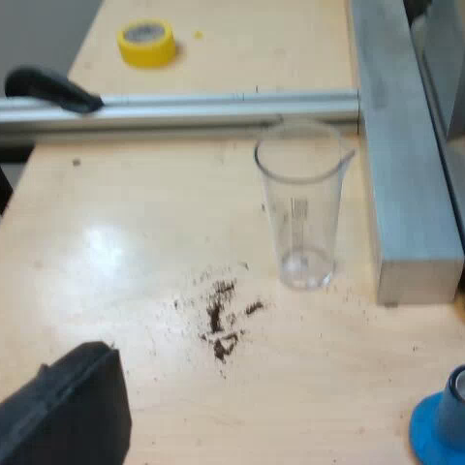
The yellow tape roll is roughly 0.056 metres across.
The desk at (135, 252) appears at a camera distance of 0.433 metres.
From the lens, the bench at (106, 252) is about 0.434 metres away.
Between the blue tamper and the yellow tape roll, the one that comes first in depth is the blue tamper.
